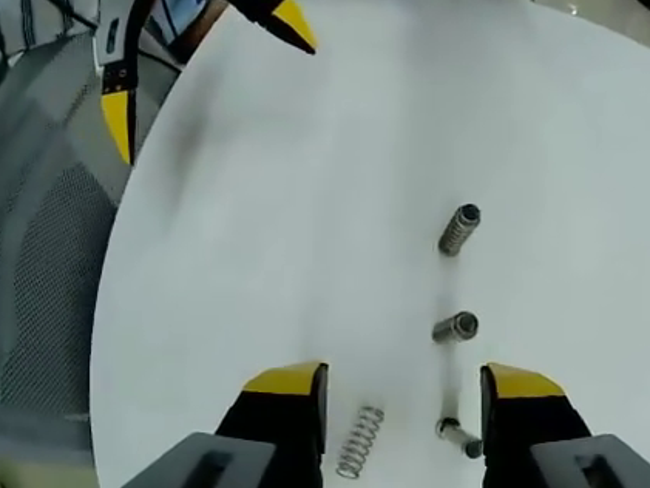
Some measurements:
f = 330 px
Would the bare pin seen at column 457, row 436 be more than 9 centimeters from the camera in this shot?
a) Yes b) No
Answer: a
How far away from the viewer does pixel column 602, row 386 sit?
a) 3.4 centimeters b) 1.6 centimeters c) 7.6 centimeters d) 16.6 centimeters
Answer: d
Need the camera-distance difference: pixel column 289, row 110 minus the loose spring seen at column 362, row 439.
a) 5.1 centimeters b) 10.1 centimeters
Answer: b
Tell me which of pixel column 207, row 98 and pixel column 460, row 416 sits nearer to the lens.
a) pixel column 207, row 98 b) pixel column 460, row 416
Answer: b
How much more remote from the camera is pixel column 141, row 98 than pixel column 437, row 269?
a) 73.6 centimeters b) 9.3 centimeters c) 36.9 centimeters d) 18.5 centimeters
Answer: b
